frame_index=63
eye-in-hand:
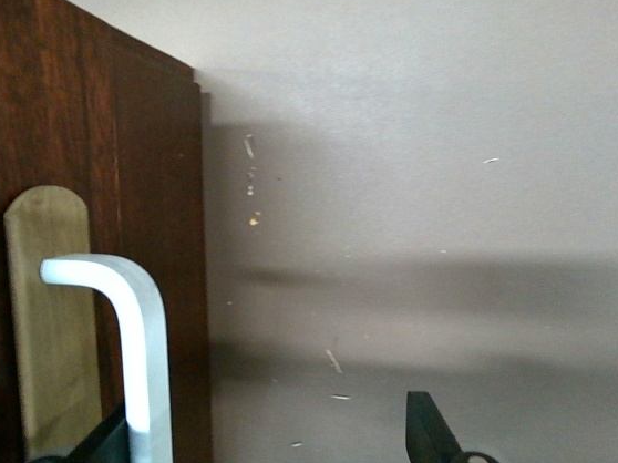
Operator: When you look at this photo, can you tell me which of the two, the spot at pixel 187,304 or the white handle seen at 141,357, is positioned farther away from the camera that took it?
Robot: The spot at pixel 187,304
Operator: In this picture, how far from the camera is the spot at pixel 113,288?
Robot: 4.9 in
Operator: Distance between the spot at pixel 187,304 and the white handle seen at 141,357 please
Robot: 5.0 in
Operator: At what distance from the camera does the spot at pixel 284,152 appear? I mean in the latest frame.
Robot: 10.1 in
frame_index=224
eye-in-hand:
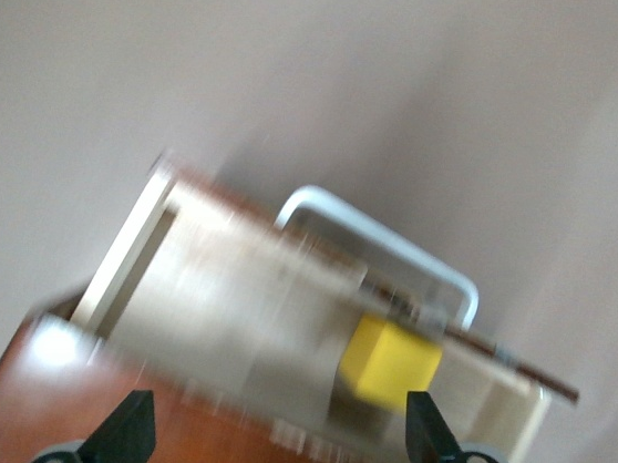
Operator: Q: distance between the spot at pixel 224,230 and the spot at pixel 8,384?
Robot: 5.7 in
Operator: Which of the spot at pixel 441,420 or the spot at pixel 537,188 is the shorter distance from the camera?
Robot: The spot at pixel 441,420
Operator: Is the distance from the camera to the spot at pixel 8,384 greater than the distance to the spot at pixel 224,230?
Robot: Nope
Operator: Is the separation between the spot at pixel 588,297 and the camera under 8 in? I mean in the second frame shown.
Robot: Nope
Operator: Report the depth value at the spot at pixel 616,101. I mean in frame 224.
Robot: 20.3 in
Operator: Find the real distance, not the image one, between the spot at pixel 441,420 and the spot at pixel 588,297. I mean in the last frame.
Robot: 19.6 in
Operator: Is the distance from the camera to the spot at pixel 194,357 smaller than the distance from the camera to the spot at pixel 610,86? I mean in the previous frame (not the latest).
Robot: Nope
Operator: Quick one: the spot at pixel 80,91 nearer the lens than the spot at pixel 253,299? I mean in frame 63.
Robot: Yep
